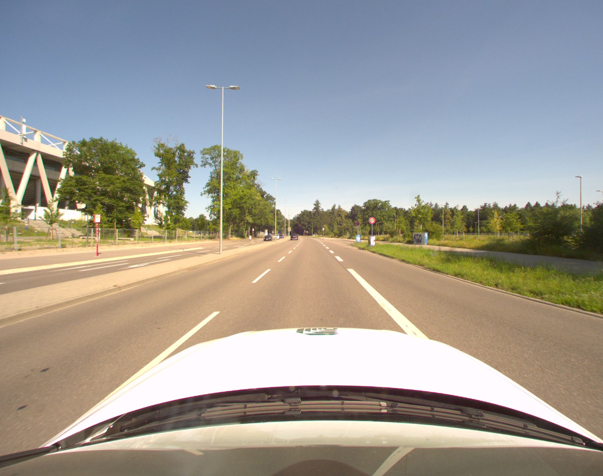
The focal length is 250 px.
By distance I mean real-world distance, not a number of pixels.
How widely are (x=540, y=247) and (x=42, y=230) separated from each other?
7940 centimetres

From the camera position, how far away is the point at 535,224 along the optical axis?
50.2 ft

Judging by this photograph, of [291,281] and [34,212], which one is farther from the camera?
[34,212]

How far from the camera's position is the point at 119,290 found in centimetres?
735

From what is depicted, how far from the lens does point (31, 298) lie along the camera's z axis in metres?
6.25

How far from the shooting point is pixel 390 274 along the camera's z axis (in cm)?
931

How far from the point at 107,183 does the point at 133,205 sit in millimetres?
11300

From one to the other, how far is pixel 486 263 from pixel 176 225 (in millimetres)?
52712

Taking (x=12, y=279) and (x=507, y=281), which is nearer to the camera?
(x=507, y=281)

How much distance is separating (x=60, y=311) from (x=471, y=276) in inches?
438

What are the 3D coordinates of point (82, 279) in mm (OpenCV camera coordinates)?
(-8028, 1503, 9740)

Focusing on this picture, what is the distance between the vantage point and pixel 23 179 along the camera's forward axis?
62011 millimetres

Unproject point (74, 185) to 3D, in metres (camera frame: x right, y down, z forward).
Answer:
(-36.84, -8.47, 42.69)

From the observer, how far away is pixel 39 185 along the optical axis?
72.6 metres

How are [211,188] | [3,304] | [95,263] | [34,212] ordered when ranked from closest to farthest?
[3,304] → [95,263] → [211,188] → [34,212]

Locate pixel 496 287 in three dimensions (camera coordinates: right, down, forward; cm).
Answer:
(568, 140, 706)

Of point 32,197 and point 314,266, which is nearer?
point 314,266

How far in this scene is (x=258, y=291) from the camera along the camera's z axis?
6781 millimetres

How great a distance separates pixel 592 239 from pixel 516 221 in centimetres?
3276

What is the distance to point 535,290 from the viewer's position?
243 inches

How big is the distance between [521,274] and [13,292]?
14.8 metres

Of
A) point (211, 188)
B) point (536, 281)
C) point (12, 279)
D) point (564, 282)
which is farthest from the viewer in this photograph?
point (211, 188)

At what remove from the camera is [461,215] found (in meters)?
52.7
